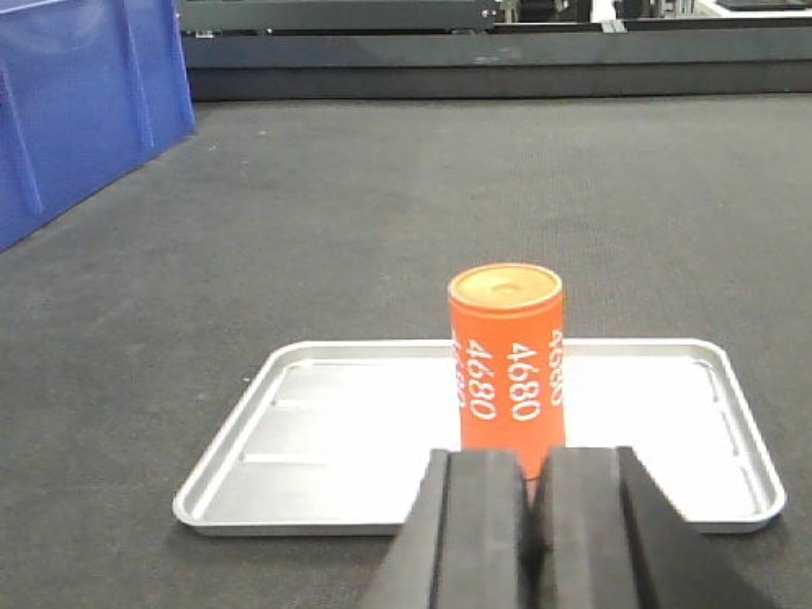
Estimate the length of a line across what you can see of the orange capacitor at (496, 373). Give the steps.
Real span ≈ 4.0 cm
Edge pixels: (458, 373), (561, 373)
Apparent span = 561 − 458 = 103 px
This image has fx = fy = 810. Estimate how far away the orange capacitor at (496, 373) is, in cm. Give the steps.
Depth = focal length × real span ÷ apparent span = 810 × 4.0 ÷ 103 = 31.5 cm
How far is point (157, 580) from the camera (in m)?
0.295
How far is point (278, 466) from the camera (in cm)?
35.1
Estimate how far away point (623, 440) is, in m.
0.359
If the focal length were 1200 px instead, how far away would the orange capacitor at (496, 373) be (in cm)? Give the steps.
Depth = focal length × real span ÷ apparent span = 1200 × 4.0 ÷ 103 = 46.6 cm
